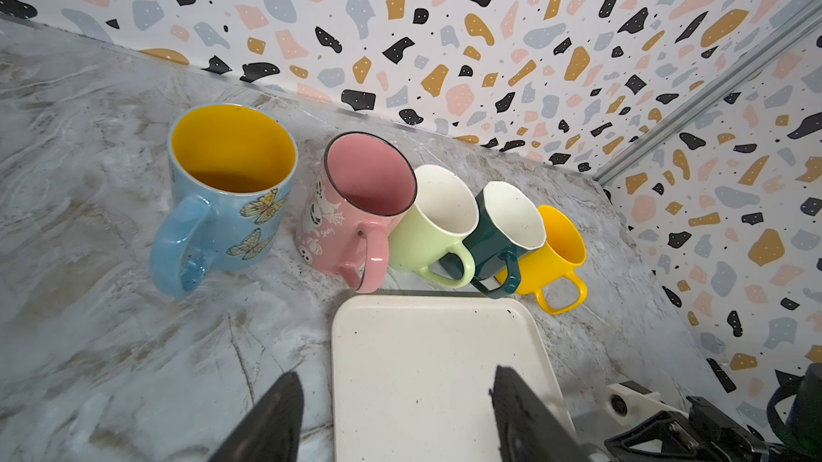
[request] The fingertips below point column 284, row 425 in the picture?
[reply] No.
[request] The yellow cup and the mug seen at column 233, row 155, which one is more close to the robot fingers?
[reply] The mug.
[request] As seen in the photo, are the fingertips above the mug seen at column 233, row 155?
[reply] No.
